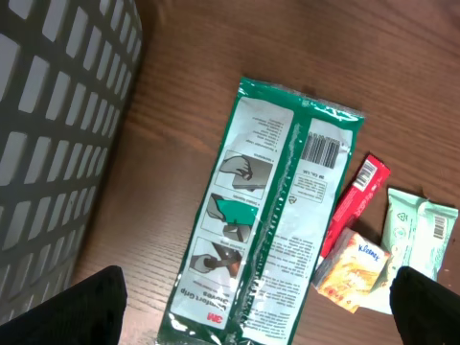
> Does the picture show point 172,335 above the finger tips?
No.
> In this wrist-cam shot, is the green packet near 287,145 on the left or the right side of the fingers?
It's right for the green packet near 287,145.
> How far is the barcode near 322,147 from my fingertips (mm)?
About 251mm.
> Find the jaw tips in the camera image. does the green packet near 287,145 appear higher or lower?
In the camera image, the green packet near 287,145 appears higher than the jaw tips.
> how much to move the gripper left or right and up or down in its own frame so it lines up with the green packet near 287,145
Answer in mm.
Shift 32mm right and 46mm down.
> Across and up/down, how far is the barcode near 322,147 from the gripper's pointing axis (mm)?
It's 69mm right and 48mm down.
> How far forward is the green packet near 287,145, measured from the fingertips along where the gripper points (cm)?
Still 23.5cm.
